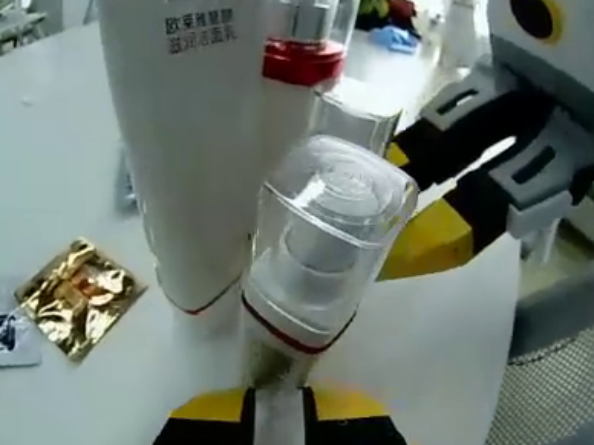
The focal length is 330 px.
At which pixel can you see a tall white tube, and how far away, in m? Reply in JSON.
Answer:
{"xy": [181, 72], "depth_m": 0.063}

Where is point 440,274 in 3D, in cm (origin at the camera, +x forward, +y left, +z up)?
(21.6, -10.4, -3.6)

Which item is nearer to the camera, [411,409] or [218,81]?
[218,81]

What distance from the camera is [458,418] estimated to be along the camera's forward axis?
0.14 m

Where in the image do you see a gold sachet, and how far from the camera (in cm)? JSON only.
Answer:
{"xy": [81, 297], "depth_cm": 15.0}

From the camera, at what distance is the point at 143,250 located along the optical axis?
18.4 cm

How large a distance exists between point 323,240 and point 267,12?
66 mm

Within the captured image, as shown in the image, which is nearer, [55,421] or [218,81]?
[218,81]

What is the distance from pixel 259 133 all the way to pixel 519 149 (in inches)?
4.40

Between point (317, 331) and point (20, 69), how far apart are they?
73.3cm

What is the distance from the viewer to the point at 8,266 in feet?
0.49

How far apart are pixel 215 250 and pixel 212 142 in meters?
0.04

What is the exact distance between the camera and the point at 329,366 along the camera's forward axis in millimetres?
155

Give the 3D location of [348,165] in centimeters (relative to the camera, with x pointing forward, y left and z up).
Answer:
(7.1, -1.2, 1.3)

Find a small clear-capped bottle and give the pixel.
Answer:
[323,248]

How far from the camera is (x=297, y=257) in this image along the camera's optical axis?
0.223 ft

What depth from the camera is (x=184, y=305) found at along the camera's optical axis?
125 mm

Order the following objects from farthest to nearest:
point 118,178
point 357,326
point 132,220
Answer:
point 118,178 → point 132,220 → point 357,326

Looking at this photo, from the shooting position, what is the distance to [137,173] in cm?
7.8

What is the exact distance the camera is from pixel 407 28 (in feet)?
3.92
